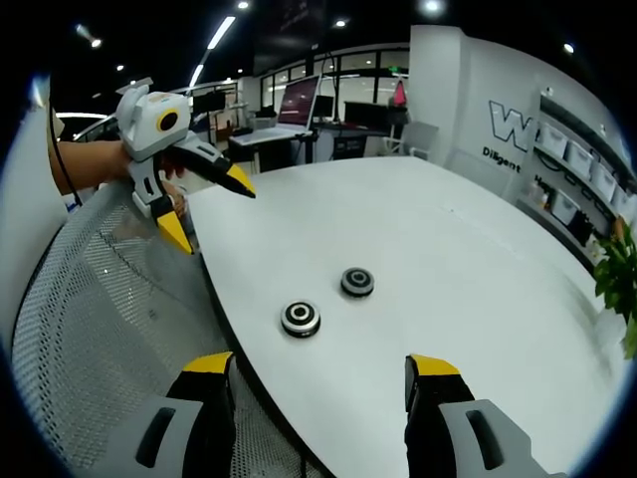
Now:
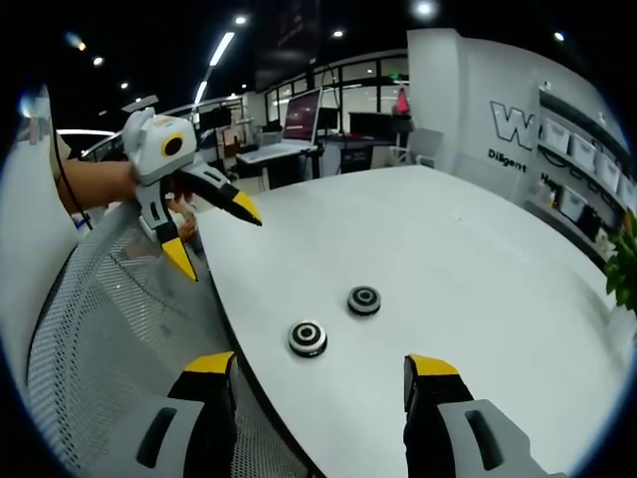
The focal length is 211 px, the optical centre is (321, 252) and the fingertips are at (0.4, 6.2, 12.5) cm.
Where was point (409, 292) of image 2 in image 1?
[402, 277]
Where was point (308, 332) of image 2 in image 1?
[301, 311]
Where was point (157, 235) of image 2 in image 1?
[151, 210]
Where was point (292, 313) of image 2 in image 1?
[284, 292]
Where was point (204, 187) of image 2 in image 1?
[197, 161]
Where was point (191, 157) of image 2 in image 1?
[185, 133]
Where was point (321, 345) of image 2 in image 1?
[315, 326]
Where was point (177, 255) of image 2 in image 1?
[172, 228]
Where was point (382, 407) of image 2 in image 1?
[377, 395]
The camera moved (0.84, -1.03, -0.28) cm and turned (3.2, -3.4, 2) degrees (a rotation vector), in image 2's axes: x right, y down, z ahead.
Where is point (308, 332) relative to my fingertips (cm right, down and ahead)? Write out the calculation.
Same point in image 1: (301, 311)
Lens distortion: small
Without the rotation = (301, 311) rotated by (-3.2, 3.4, -2) degrees = (316, 324)
Shift in x = 316 − 308 = 8 px, too small to triangulate
Depth ≈ 21.9 cm
Right of the camera ≈ -1.4 cm
Down from the camera ≈ 8.8 cm
Offset = (right, down, depth) − fingertips = (-1.4, 8.8, 21.9) − (0.4, 6.2, 12.5) = (-1.8, 2.6, 9.4) cm
If I closed now, would that point be between the fingertips? no
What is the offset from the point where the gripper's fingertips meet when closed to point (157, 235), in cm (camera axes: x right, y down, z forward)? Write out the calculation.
Same point in image 1: (151, 210)
Lens distortion: too large to triangulate
Depth ≈ 16.8 cm
Right of the camera ≈ -16.7 cm
Down from the camera ≈ -1.7 cm
Offset = (right, down, depth) − fingertips = (-16.7, -1.7, 16.8) − (0.4, 6.2, 12.5) = (-17.1, -7.9, 4.3) cm
If I closed now, would that point be between the fingertips? no
